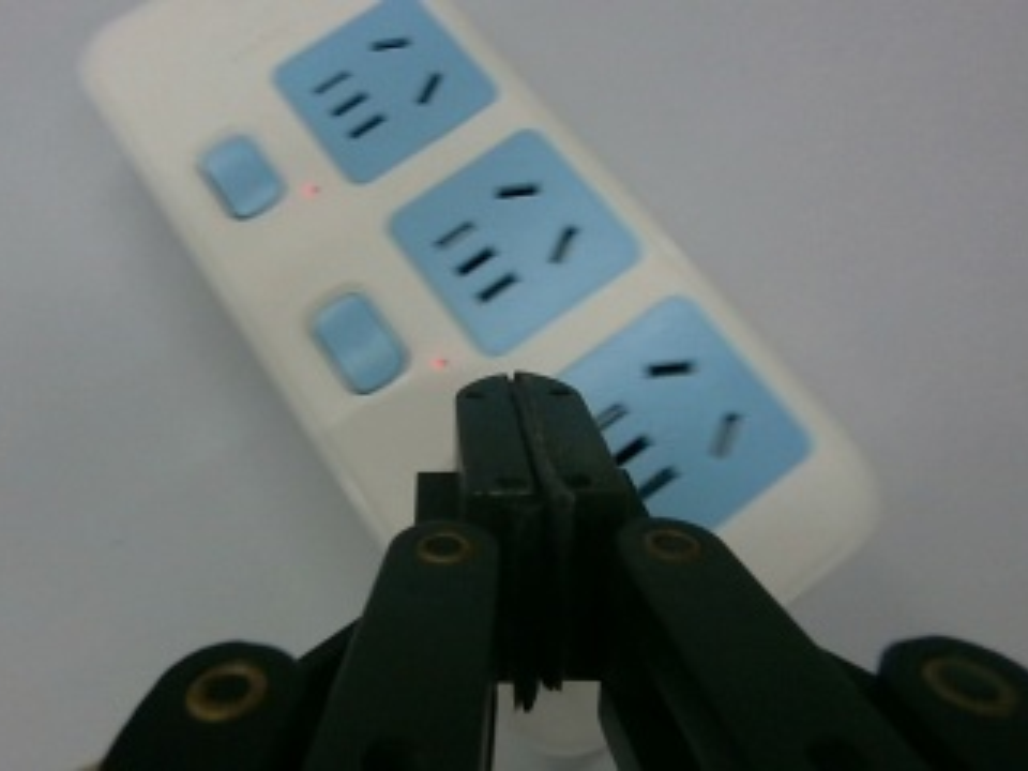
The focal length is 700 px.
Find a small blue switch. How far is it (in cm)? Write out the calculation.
Pixel: (364, 348)
Edges: (331, 363), (384, 326)
Span in pixels = sqrt((384 - 331)^2 + (363 - 326)^2) = 65 px
True span ≈ 1.1 cm
Distance from the camera = focal length * true span / span in pixels = 700 * 1.1 / 65 = 11.8 cm
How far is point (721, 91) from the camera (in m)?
0.167
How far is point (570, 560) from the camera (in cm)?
7.6
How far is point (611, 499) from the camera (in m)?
0.076
